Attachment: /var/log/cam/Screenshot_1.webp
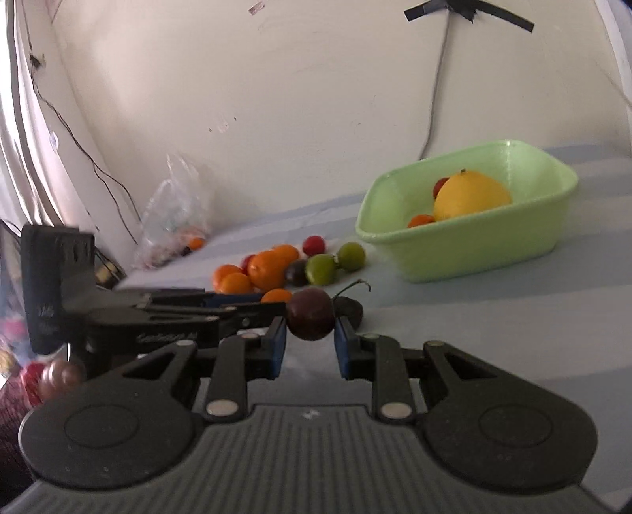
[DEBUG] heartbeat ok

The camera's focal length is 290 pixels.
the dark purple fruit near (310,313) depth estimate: 12.9 cm
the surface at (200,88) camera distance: 51.2 cm
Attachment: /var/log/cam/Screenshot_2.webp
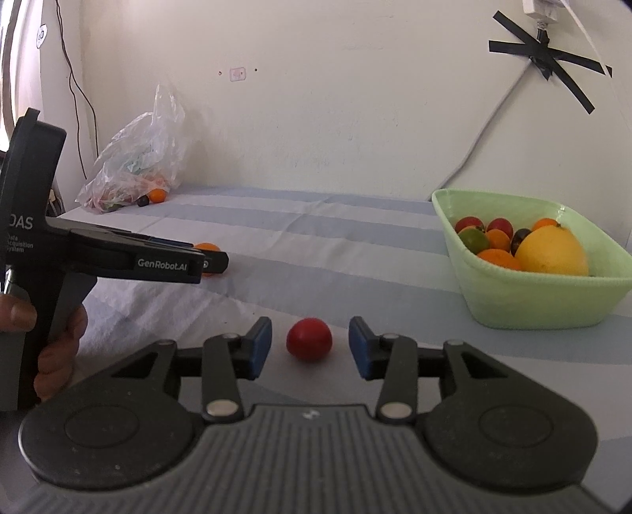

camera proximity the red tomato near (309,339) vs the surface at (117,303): the red tomato near (309,339)
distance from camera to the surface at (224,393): 6.3 cm
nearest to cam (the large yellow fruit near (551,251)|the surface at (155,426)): the surface at (155,426)
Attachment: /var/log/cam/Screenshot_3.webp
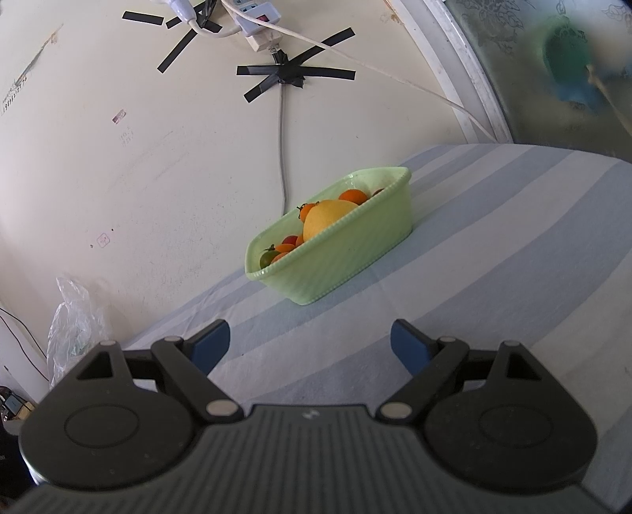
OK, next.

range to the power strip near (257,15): 33.9 cm
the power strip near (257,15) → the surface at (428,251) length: 42.7 cm
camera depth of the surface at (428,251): 21.5 cm
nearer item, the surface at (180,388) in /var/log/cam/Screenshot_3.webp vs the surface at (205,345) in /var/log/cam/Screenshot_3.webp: the surface at (180,388) in /var/log/cam/Screenshot_3.webp
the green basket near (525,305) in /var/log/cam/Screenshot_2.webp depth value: 14.1 cm
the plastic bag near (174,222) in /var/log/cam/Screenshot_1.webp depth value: 63.6 cm
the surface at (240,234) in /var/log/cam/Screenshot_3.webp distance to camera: 53.4 cm
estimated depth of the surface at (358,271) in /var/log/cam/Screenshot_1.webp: 26.0 cm
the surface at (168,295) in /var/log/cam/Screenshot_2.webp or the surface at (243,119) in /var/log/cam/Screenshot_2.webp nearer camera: the surface at (168,295) in /var/log/cam/Screenshot_2.webp
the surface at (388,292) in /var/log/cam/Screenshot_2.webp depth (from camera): 21.4 cm
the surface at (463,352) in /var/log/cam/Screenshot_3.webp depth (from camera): 7.9 cm
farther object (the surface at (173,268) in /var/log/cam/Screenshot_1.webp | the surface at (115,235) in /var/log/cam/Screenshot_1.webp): the surface at (115,235) in /var/log/cam/Screenshot_1.webp
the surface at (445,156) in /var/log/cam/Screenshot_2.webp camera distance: 38.7 cm
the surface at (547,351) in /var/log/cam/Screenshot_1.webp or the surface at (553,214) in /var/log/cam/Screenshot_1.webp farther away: the surface at (553,214) in /var/log/cam/Screenshot_1.webp
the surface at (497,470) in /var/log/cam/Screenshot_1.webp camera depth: 3.4 cm
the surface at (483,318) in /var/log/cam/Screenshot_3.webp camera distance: 13.4 cm
